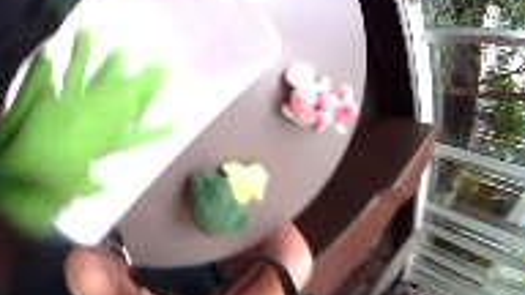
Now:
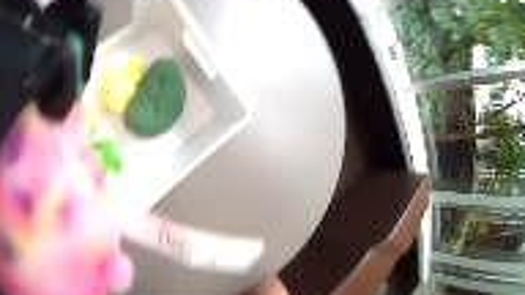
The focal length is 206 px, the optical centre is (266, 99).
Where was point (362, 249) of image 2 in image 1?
[368, 194]
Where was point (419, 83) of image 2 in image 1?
[432, 31]
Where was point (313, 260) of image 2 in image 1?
[320, 202]
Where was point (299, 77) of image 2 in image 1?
[322, 9]
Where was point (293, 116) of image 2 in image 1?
[316, 51]
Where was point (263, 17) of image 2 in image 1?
out of view
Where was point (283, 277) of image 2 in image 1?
[291, 218]
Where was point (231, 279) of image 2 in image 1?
[248, 228]
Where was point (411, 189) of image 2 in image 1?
[418, 140]
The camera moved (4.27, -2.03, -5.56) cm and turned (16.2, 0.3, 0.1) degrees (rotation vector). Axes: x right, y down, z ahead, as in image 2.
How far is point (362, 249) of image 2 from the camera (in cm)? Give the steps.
Same point in image 1: (368, 194)
Lens distortion: too large to triangulate
Depth by eye ≈ 80.5 cm
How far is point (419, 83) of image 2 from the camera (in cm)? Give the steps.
Same point in image 1: (432, 31)
Lens distortion: too large to triangulate
Depth by eye ≈ 128.7 cm
